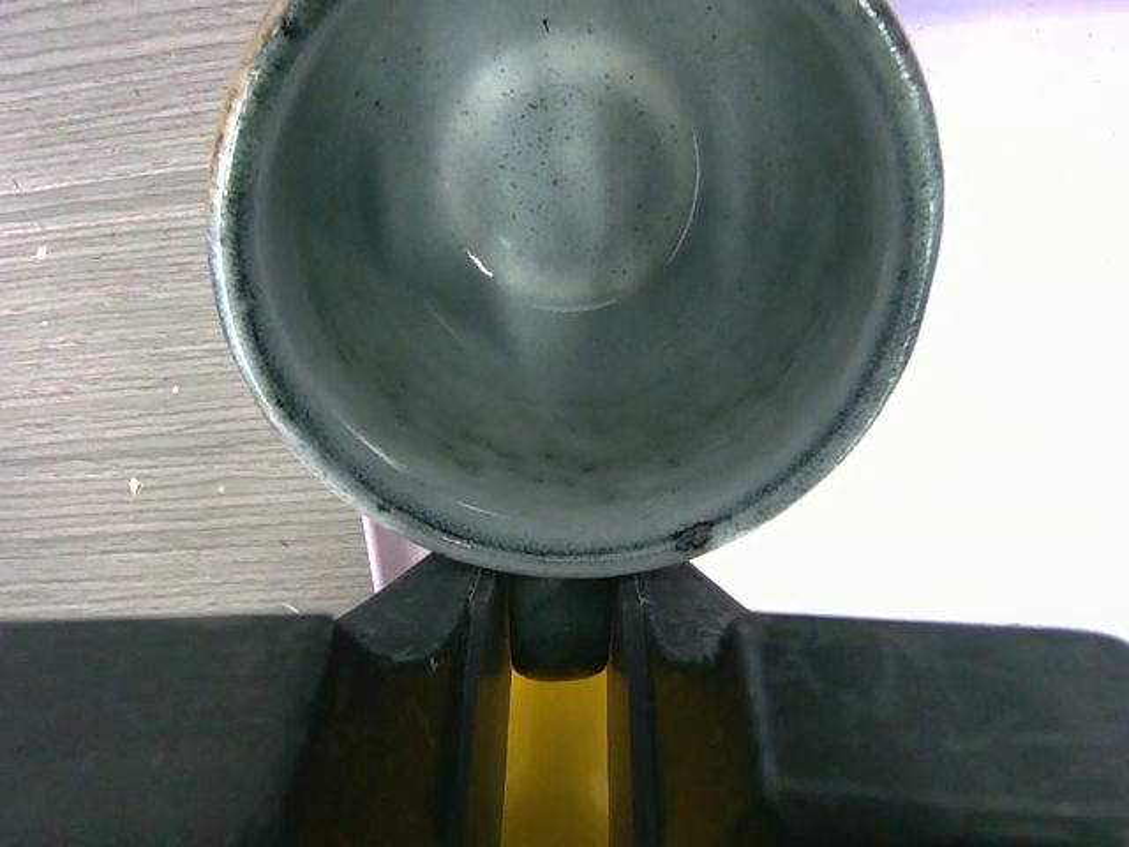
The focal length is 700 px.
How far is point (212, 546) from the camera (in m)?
0.201
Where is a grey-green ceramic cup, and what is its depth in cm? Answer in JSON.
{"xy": [574, 269], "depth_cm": 12.0}
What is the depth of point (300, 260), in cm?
9.0
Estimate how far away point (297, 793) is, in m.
0.030
